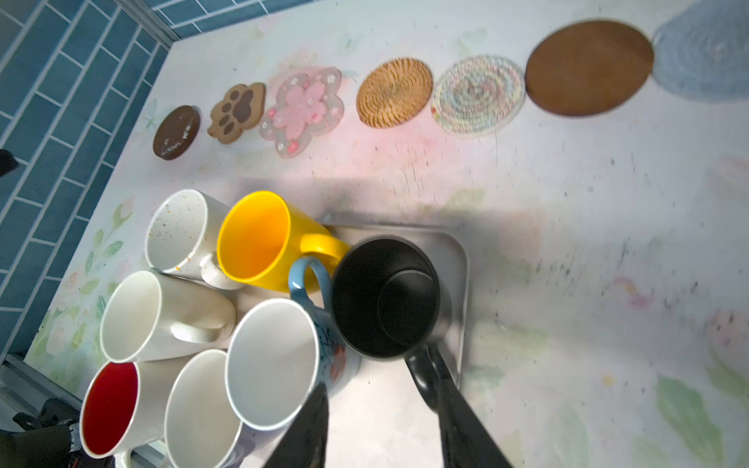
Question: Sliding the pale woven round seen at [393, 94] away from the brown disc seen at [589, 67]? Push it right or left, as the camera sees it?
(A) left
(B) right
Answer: A

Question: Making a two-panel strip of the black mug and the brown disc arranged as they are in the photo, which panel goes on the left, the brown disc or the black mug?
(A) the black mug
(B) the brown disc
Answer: A

